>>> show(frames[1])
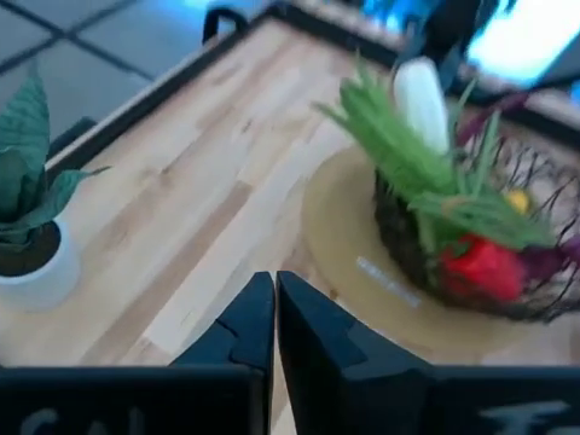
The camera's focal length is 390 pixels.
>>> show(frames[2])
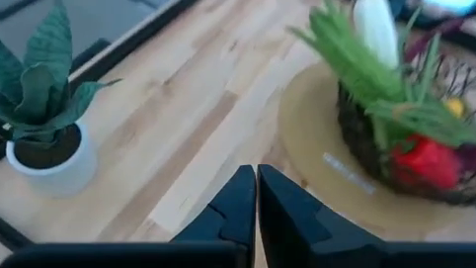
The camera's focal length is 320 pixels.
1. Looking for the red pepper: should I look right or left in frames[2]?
right
